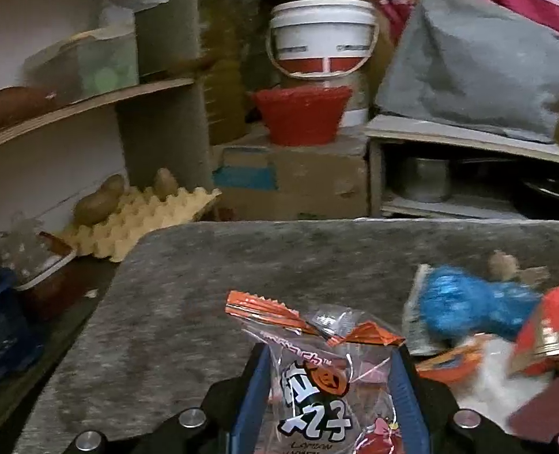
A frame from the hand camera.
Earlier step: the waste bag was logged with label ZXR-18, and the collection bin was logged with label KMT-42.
Work out how far the spot at pixel x=405, y=18 is from the camera's viewpoint. Give it in cm.
about 95.5 centimeters

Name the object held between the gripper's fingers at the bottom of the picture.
A clear plastic wrapper with printing

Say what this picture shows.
A gripper holds a printed plastic wrapper over a dark grey surface, with more litter to the right and cluttered shelves behind.

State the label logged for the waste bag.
ZXR-18

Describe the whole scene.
A gripper at the bottom of the view holds a clear plastic wrapper with red edges and dark printing above a grey surface. More crumpled packaging, including something blue, lies on the right. Behind are shelves, a cardboard box, a red container, a white bucket and a pale yellow egg tray.

Going by depth from the camera, is the egg tray at x=138, y=222 the nearer one relative to the grey tabletop at x=234, y=272? Return a boolean.
false

